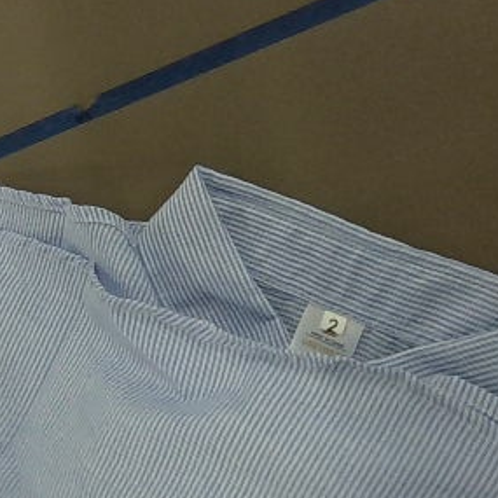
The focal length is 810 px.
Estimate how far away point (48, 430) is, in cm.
36.3
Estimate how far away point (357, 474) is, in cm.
29.7
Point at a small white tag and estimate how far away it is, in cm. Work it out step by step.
Location: (327, 332)
Opposite edges: (299, 326), (355, 346)
Apparent span = √((355 − 299)² + (346 − 326)²) = 59 px
Real span ≈ 2.4 cm
Depth = focal length × real span ÷ apparent span = 810 × 2.4 ÷ 59 = 32.9 cm
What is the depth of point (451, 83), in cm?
32.0
